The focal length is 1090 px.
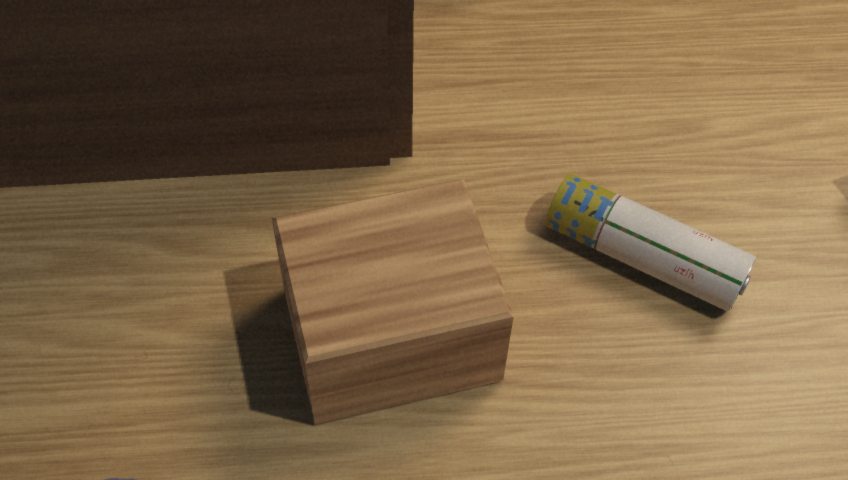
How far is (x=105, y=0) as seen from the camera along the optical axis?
331mm

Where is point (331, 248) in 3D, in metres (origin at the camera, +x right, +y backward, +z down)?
(-0.028, -0.335, 0.003)

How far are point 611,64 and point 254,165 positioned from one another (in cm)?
15.0

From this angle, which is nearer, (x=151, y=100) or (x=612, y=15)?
(x=151, y=100)

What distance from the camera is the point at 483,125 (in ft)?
1.38

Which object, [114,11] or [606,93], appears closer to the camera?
[114,11]

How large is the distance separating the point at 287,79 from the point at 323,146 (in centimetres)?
3.8

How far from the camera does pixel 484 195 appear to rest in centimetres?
40.3

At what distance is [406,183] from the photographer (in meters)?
0.41

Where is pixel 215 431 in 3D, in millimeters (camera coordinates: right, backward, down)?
(-67, -348, 61)

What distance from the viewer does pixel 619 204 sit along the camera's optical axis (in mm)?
375

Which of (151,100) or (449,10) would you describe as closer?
(151,100)

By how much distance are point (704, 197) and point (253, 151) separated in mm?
167

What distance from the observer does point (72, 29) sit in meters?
0.34

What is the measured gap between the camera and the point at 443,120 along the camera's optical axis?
1.387 ft

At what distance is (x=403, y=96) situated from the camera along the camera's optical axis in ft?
1.26

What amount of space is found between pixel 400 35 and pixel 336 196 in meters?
0.07
